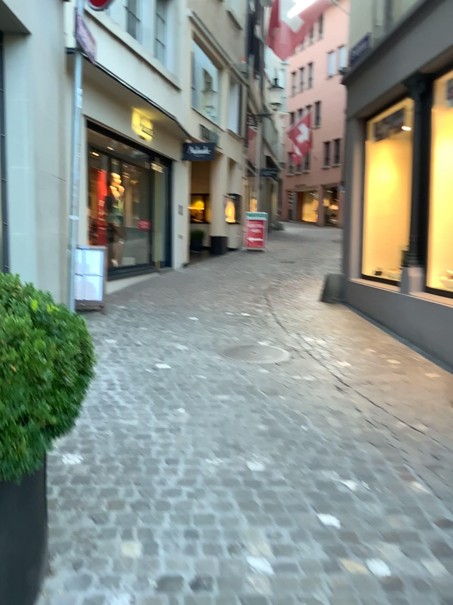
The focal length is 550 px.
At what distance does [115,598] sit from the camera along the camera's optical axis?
6.30ft

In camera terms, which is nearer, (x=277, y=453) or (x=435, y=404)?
(x=277, y=453)

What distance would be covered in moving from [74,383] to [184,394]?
256cm

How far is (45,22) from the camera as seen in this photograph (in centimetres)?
375

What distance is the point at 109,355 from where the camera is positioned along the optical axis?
4991mm

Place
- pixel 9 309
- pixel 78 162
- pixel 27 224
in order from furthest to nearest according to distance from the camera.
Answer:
pixel 78 162, pixel 27 224, pixel 9 309

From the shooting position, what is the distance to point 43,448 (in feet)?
4.80

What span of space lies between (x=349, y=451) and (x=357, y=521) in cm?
77

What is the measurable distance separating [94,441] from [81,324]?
1752mm

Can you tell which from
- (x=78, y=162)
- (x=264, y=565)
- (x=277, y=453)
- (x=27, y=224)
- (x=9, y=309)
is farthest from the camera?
(x=78, y=162)

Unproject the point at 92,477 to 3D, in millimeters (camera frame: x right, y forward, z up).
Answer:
(-684, 2795, -887)

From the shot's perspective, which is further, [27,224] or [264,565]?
[27,224]

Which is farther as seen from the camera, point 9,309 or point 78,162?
point 78,162

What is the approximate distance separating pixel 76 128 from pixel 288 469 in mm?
2994

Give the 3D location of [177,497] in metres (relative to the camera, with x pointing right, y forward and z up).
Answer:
(-0.23, 2.62, -0.93)

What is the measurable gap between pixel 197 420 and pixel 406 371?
226 centimetres

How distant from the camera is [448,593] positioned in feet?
6.65

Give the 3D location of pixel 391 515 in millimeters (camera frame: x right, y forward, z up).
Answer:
(762, 2547, -986)

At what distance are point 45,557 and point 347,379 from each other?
10.6ft

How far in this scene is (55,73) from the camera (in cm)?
390

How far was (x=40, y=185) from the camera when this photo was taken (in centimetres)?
391

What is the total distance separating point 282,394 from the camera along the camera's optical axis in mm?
4224

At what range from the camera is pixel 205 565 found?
2.12 metres
